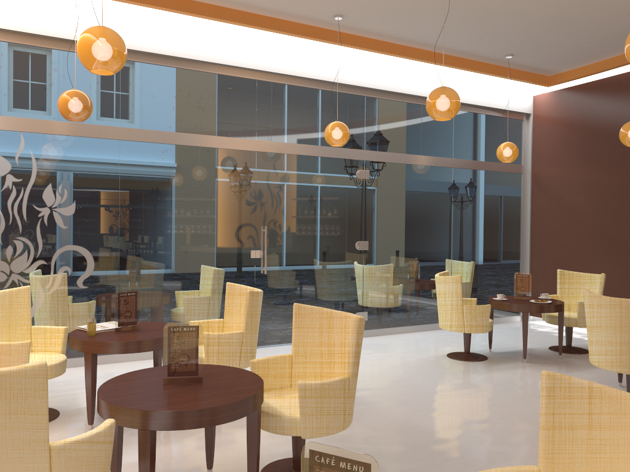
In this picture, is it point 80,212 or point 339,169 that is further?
point 339,169

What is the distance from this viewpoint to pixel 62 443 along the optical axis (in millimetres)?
2156

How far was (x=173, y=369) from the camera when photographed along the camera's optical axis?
9.73ft

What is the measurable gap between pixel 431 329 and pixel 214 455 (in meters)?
5.24

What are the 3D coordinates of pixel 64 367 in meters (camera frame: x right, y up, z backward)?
(-2.00, -1.05, -4.36)

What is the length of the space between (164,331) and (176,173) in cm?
376

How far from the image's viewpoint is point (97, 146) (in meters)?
5.98

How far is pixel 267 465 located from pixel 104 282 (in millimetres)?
3392

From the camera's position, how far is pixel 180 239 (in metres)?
6.44

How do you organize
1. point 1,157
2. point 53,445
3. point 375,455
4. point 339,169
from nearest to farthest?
point 53,445 < point 375,455 < point 1,157 < point 339,169

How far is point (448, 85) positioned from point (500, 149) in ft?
4.52

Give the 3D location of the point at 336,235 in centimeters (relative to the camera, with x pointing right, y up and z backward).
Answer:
(29, 0, -746)

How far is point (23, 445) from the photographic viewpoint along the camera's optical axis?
6.80ft

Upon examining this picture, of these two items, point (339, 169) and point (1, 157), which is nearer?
point (1, 157)

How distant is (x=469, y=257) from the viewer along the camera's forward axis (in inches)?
341

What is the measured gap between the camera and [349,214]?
24.8 feet

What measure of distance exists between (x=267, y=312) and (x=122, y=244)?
6.51ft

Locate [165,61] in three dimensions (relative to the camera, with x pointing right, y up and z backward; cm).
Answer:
(-173, 202, -631)

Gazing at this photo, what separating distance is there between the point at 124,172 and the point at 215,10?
2071 mm

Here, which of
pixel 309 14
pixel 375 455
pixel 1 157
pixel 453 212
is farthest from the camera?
pixel 453 212

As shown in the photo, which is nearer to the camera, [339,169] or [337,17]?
[337,17]

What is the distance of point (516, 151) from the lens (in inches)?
298

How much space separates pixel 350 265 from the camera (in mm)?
7586
